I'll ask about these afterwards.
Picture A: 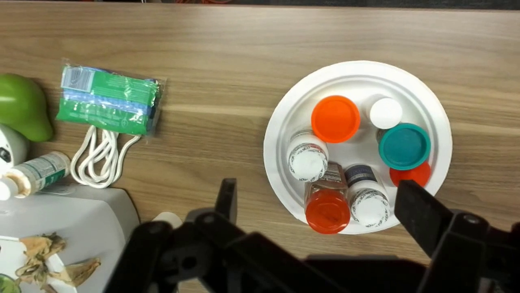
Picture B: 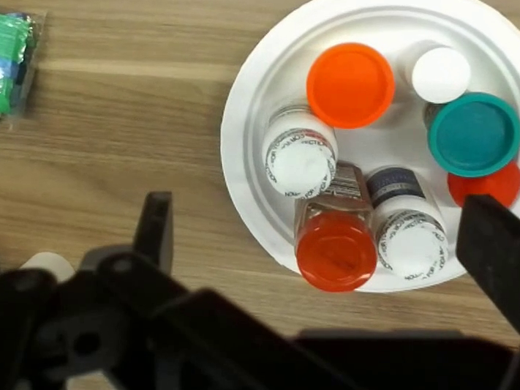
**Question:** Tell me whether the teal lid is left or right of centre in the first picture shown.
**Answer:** Right.

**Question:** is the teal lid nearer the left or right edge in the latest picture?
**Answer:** Right.

